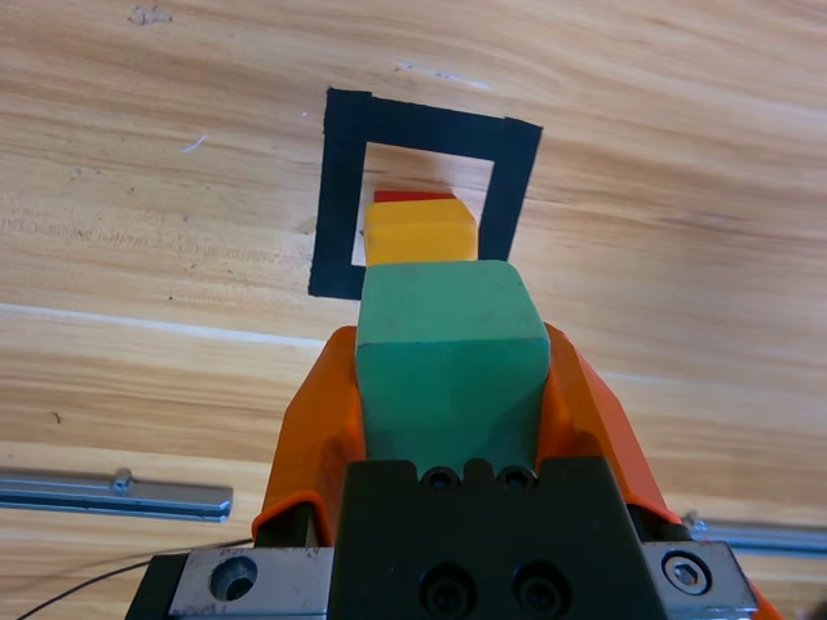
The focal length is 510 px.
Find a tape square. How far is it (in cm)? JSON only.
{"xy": [339, 194], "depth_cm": 25.0}
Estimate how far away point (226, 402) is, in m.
0.297
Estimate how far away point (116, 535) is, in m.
0.334
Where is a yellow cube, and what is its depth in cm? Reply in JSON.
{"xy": [420, 233], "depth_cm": 17.9}
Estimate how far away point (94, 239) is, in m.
0.250
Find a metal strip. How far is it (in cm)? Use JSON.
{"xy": [110, 491], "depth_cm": 30.5}
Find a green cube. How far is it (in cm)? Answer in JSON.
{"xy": [451, 355], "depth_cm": 10.7}
